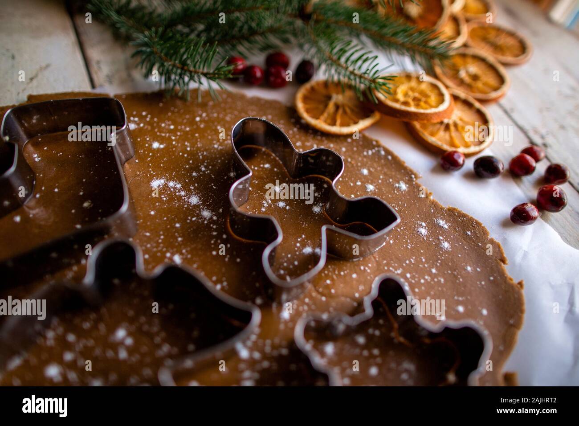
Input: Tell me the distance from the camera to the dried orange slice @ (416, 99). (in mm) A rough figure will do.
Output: The distance from the camera to the dried orange slice @ (416, 99) comes out to 347 mm.
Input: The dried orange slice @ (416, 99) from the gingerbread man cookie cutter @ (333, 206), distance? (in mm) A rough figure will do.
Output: The vector from the dried orange slice @ (416, 99) to the gingerbread man cookie cutter @ (333, 206) has a length of 95 mm.
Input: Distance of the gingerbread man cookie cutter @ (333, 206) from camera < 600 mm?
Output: Yes.
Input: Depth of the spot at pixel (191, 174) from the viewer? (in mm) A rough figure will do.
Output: The spot at pixel (191, 174) lies at roughly 313 mm from the camera.
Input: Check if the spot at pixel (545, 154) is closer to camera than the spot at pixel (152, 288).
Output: No.
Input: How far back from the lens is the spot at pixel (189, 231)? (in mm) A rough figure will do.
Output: In camera coordinates, the spot at pixel (189, 231) has a depth of 291 mm.
